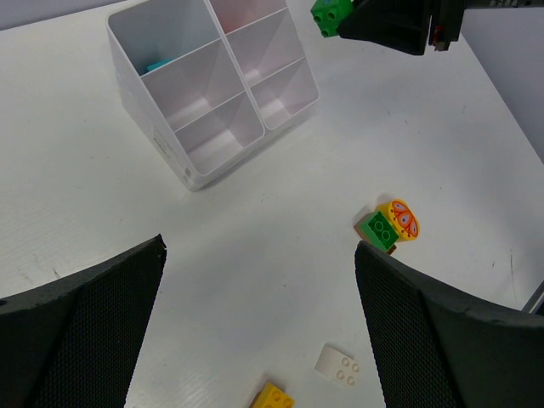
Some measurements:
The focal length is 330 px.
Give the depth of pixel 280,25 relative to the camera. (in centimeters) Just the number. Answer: 38.8
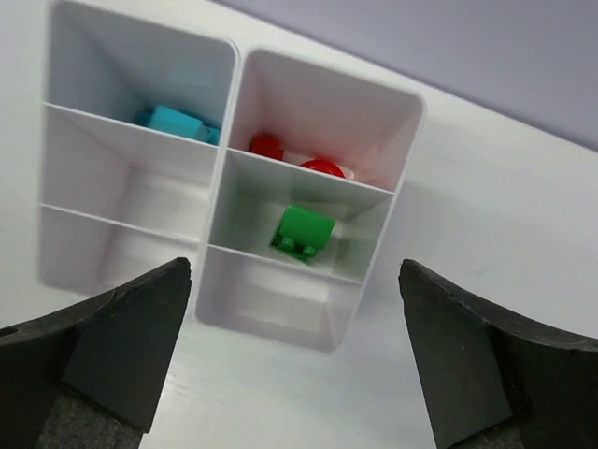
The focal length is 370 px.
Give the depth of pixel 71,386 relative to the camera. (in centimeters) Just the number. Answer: 7.6
